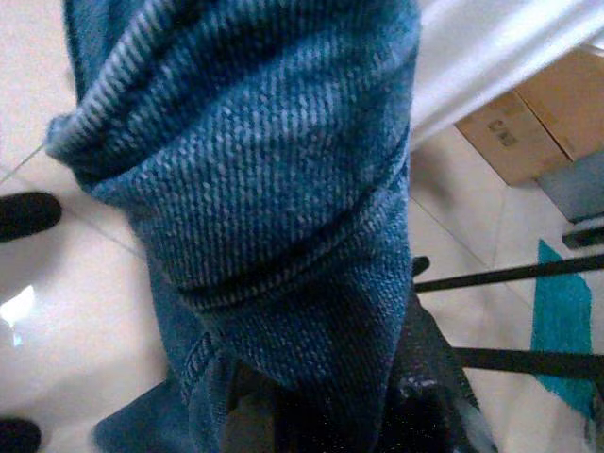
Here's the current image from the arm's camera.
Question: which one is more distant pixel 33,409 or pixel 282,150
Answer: pixel 33,409

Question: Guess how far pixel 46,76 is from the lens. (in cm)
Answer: 65.2

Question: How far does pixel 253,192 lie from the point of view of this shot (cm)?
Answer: 5.4

